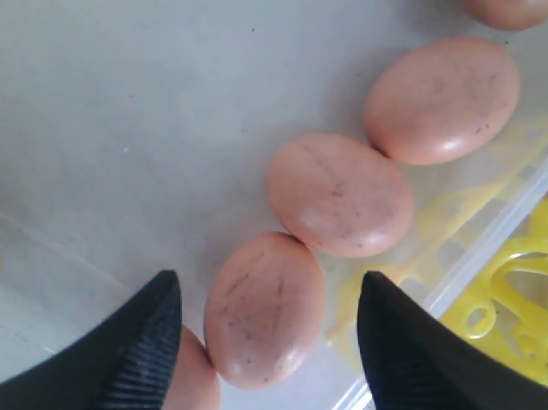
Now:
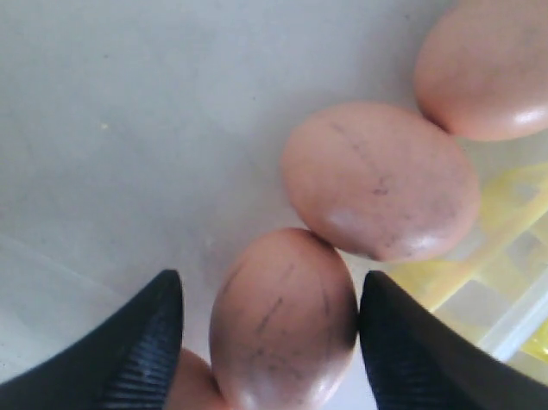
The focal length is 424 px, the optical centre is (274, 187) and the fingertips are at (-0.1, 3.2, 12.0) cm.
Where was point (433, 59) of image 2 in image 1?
[375, 103]
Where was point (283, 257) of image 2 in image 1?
[267, 255]
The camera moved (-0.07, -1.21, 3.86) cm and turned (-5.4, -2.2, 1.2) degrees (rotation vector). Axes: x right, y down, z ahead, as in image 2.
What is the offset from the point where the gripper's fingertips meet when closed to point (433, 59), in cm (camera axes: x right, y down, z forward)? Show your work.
Same point in image 1: (375, 103)
Lens distortion: small
Corrected for the turn = (375, 103) rotated by (5.4, 2.2, -1.2) degrees = (393, 57)
Parallax in x = 393 - 433 = -40 px
Pixels from centre = 393 - 274 = 119 px
Depth = (focal length * move right - pixels from centre * move ahead) / parallax = (424 * (-0.07) - 119 * 3.86) / (-40) = (-29.68 - 459.34) / (-40) = -489.02 / (-40) = 12.2 cm
Right of the camera = (x - centre x) * depth / focal length = (433 - 274) * 12.2 / 424 = 4.6 cm
Down from the camera = (y - centre y) * depth / focal length = (59 - 187) * 12.2 / 424 = -3.7 cm
Offset = (right, down, depth) - fingertips = (4.6, -3.7, 12.2) - (-0.1, 3.2, 12.0) = (4.7, -6.9, 0.2) cm
Between the fingers? no
